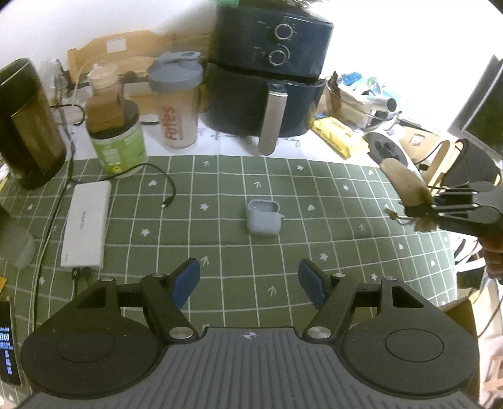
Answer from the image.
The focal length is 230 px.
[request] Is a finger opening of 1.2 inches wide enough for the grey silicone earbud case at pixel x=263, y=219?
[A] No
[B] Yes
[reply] A
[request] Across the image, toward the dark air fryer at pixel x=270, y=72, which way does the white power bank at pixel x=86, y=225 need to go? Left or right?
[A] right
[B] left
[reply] A
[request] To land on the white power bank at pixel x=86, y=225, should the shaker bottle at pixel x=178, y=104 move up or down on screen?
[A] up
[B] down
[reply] B
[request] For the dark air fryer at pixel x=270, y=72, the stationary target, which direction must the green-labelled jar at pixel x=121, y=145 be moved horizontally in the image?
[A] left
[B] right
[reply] B
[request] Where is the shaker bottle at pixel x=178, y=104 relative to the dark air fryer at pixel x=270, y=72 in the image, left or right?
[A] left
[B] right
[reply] A
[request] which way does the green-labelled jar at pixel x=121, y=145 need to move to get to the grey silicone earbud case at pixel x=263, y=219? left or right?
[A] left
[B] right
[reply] B
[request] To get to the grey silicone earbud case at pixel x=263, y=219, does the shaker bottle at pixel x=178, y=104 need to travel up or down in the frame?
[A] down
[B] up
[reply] A
